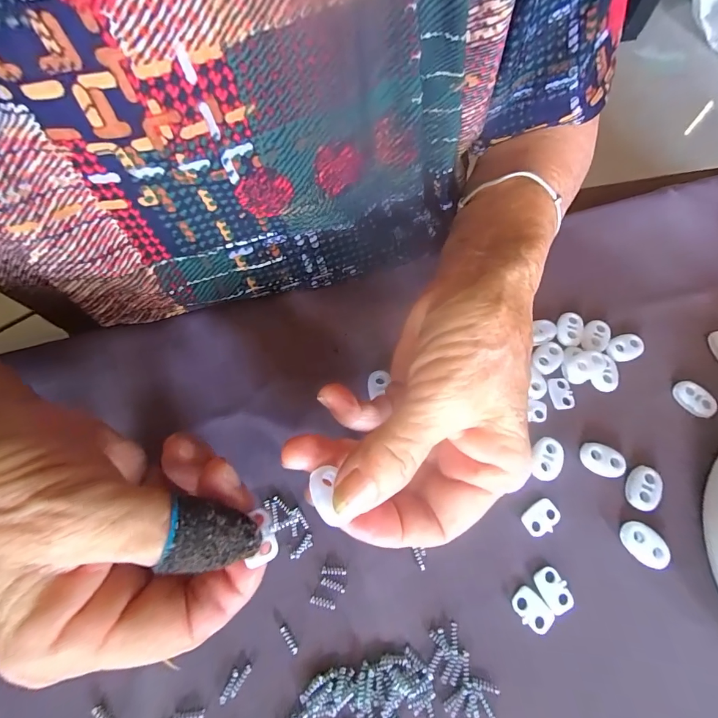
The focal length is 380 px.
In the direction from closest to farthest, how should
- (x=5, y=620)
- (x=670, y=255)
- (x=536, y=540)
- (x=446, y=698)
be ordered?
(x=5, y=620) < (x=446, y=698) < (x=536, y=540) < (x=670, y=255)

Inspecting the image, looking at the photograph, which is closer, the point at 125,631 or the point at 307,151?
the point at 125,631

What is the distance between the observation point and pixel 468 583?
17.9 cm

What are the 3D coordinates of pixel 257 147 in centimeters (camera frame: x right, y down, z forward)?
(-4.1, -8.7, 15.7)

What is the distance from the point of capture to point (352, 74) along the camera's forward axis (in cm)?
15.1

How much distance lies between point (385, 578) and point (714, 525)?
6.23 inches

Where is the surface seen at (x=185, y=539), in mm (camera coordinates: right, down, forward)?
(-53, 55, 116)

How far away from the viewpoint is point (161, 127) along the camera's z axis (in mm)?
139

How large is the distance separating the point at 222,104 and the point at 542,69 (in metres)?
0.170

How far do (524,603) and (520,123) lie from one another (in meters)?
0.255

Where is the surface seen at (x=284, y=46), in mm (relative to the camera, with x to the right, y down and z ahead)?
(-26, -110, 135)

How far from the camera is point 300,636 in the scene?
0.169 meters

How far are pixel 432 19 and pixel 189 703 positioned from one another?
0.302m

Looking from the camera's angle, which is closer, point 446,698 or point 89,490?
point 89,490

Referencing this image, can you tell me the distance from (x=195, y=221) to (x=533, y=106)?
0.642 feet

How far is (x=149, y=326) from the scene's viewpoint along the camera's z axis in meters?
0.228

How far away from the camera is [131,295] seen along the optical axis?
8.08 inches

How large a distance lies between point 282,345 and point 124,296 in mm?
87

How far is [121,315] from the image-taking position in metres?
0.217

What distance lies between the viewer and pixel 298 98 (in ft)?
0.489

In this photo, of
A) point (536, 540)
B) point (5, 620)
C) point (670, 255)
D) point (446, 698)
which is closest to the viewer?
point (5, 620)

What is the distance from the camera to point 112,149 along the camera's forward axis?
0.469 feet
